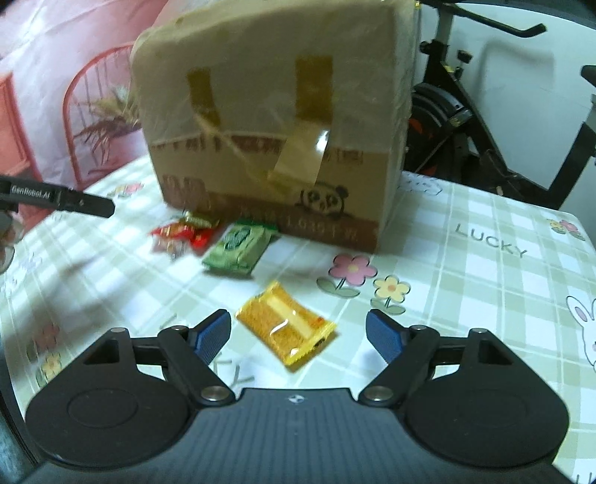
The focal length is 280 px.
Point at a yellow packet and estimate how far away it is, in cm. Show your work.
Position in the image: (286, 326)
Endpoints: (264, 342), (301, 305)
Span in pixels = √((301 - 264)² + (342 - 305)²) = 52 px
Real span ≈ 3.7 cm
Distance = focal length · real span / span in pixels = 280 · 3.7 / 52 = 19.9 cm
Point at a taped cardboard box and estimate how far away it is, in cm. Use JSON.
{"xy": [276, 108], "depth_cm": 19.9}
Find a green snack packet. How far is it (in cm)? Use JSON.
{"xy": [238, 251], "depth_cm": 24.2}
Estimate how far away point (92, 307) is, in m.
0.218
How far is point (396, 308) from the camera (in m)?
0.201
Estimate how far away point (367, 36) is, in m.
0.139
